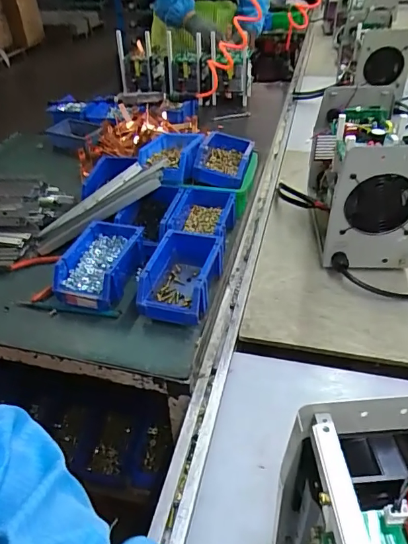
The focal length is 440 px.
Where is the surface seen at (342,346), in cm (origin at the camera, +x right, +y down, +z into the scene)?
(20.9, 11.3, 66.6)

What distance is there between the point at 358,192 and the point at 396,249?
0.135 m

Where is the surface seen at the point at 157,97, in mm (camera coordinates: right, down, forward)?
(-136, -504, 1265)

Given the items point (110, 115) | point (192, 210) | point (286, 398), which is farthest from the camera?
point (110, 115)

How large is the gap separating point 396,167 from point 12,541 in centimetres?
63.1

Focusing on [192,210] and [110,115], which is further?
[110,115]

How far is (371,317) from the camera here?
0.710 m

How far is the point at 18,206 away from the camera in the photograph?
2.774 feet

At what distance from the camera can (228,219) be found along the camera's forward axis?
0.876m

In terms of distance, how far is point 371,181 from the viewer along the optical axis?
66.9 centimetres

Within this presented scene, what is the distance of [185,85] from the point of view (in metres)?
1.476

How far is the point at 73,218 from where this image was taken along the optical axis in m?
0.876

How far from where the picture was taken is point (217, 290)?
76.3 cm

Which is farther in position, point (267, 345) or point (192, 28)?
point (192, 28)

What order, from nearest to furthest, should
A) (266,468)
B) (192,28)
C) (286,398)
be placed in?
(266,468), (286,398), (192,28)

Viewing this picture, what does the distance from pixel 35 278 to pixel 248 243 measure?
408 mm

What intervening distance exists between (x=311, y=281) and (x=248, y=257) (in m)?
0.138

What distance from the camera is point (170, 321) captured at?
68.0 centimetres

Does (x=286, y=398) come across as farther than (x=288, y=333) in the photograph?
No

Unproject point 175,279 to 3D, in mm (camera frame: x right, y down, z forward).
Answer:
(-50, 13, 764)

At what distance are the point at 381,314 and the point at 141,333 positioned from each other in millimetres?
389

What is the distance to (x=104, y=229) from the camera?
31.27 inches

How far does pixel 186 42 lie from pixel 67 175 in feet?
2.227
